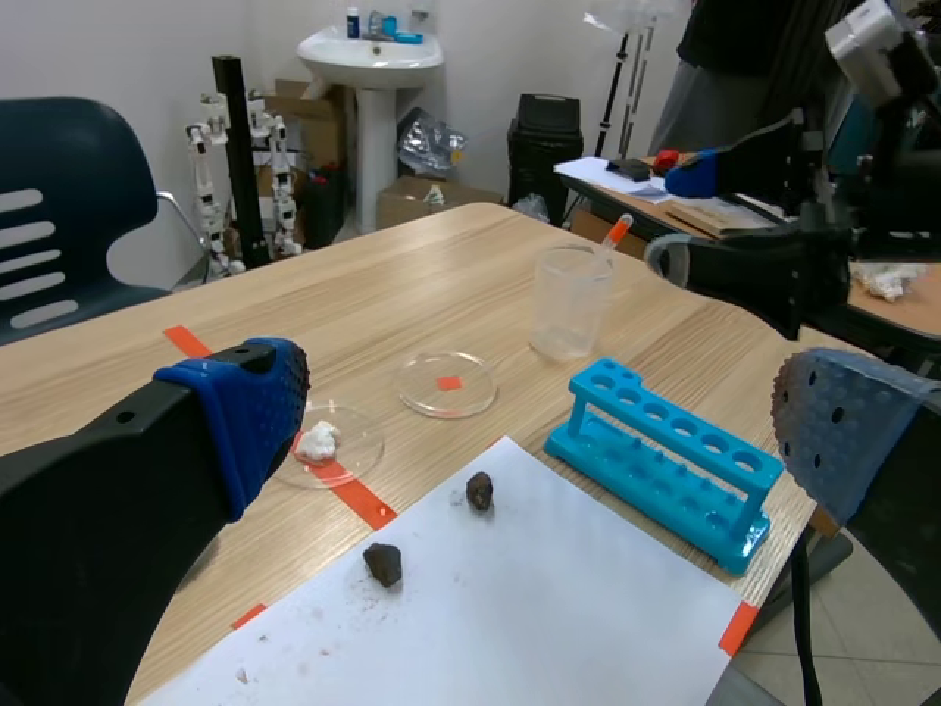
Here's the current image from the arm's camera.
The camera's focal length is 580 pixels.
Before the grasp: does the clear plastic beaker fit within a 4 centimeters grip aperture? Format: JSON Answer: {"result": false}
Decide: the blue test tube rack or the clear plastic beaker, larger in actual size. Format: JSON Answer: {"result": "blue test tube rack"}
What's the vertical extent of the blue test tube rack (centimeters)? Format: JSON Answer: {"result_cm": 7.4}
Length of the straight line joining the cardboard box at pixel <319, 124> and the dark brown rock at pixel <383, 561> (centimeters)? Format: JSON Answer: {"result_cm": 232.0}
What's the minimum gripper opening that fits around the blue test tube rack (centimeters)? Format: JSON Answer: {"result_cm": 7.7}
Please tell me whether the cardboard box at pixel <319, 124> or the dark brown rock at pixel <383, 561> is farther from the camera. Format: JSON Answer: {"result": "cardboard box"}
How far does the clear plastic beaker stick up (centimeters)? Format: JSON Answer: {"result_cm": 9.8}
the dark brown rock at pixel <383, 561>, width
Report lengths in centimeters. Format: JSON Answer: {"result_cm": 2.6}
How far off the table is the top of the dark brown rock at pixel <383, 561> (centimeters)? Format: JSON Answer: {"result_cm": 1.6}
